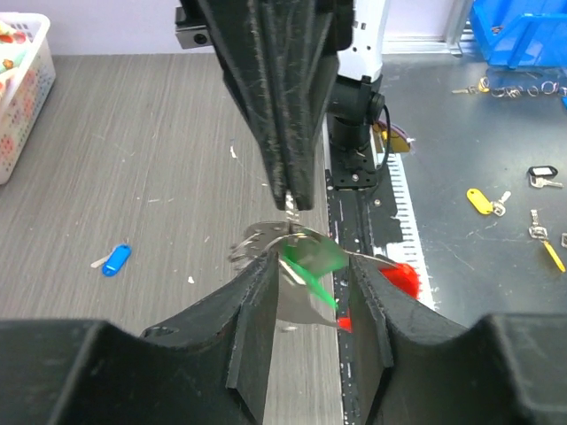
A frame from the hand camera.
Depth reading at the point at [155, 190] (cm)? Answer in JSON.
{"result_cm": 61.5}
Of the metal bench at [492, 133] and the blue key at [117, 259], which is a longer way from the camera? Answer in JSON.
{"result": "metal bench"}
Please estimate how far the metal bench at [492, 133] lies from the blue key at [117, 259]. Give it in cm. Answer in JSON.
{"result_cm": 63.7}
